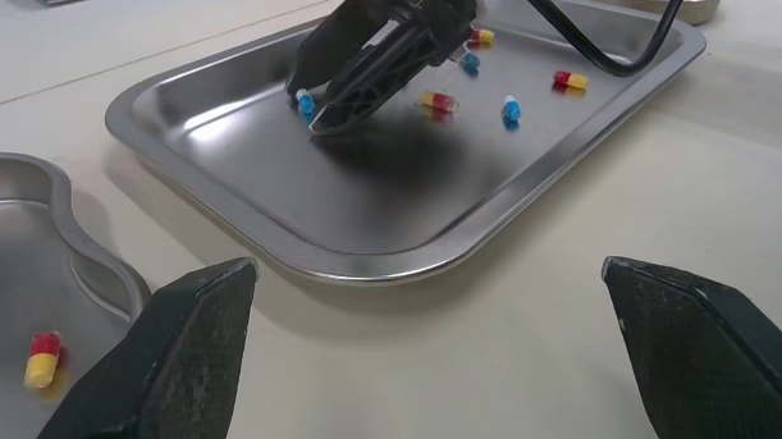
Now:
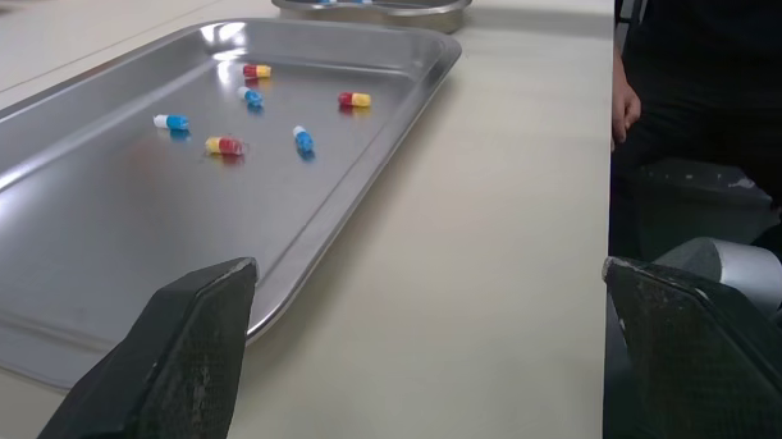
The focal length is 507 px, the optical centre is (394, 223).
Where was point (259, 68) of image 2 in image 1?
[482, 32]
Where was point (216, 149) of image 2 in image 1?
[429, 101]
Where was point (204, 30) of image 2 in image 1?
out of view
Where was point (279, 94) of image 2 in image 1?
[498, 61]
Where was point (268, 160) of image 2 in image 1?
[473, 122]
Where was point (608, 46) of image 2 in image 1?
out of view
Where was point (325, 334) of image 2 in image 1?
[492, 293]
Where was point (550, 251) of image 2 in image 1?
[751, 282]
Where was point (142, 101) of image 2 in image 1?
hidden
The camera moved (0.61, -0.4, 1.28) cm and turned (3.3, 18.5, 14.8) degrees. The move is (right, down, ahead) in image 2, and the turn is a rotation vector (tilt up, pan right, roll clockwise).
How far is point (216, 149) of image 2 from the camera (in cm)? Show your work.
In image 1: (429, 101)
Lens distortion: small
With the camera's turn undone = (429, 101) rotated by (-3.3, -18.5, -14.8) degrees = (235, 144)
Disparity in x = 235 − 216 = 19 px
Pixels from centre = 235 − 394 = -159 px
Depth = (focal length × move right − pixels from centre × move ahead) ÷ disparity = (507 × 0.61 − (-159) × 1.28) ÷ 19 = (309.27 − (-203.52)) ÷ 19 = 512.79 ÷ 19 = 27.0 cm
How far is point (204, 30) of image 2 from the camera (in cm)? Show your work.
In image 1: out of view, so can't triangulate
Depth ≈ 37.8 cm
